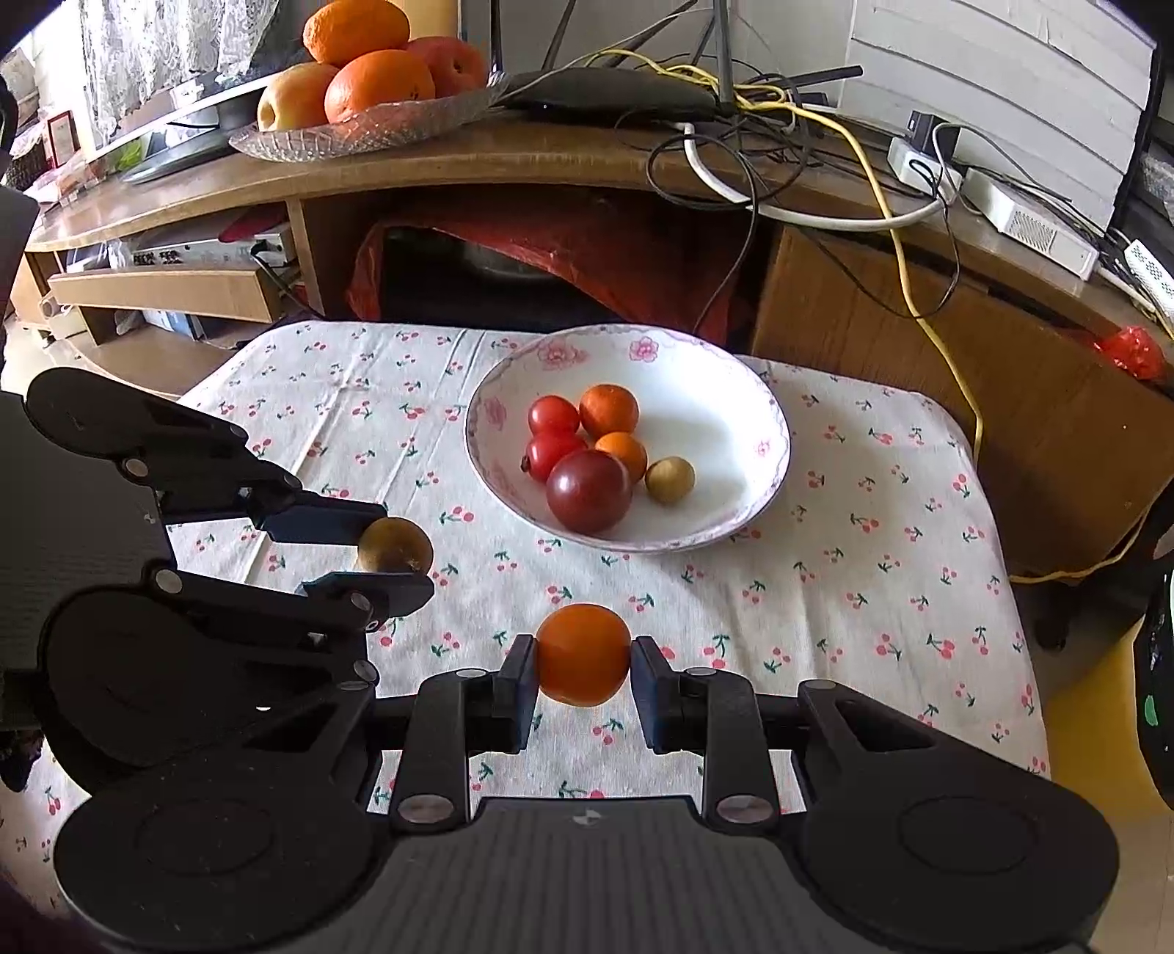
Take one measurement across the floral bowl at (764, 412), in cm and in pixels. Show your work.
Physical size ≈ 18.0 cm
Edges: (464, 433), (790, 445)
Size in the image = √((790 − 464)² + (445 − 433)²) = 326 px
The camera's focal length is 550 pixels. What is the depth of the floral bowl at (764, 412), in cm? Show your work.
Distance = focal length × physical size ÷ size in the image = 550 × 18.0 ÷ 326 = 30.4 cm
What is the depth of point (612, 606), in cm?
26.7
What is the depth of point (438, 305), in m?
0.489
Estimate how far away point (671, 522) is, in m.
0.284
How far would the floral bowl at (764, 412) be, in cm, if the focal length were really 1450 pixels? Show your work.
Distance = focal length × physical size ÷ size in the image = 1450 × 18.0 ÷ 326 = 80.1 cm
